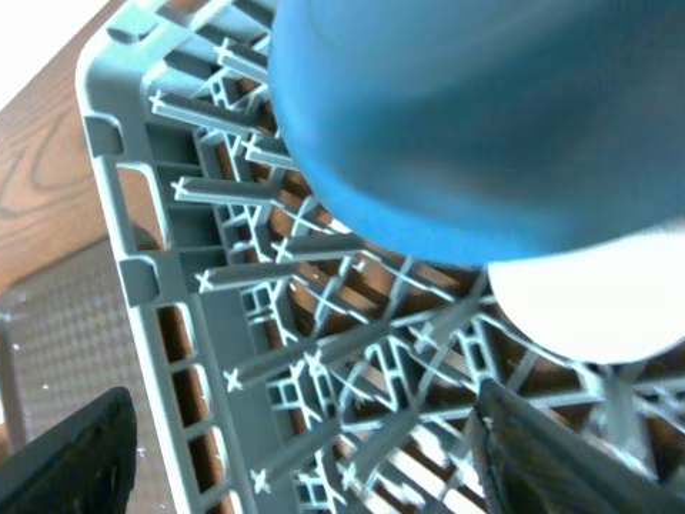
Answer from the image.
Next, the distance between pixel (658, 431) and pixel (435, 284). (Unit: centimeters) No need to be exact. 12 cm
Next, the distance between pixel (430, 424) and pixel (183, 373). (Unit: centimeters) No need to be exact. 15 cm
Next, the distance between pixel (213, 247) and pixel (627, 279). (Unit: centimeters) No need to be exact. 25 cm
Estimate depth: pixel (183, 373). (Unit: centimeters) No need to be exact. 28 cm
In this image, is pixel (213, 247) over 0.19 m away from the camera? Yep
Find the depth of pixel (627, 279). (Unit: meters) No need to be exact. 0.14 m
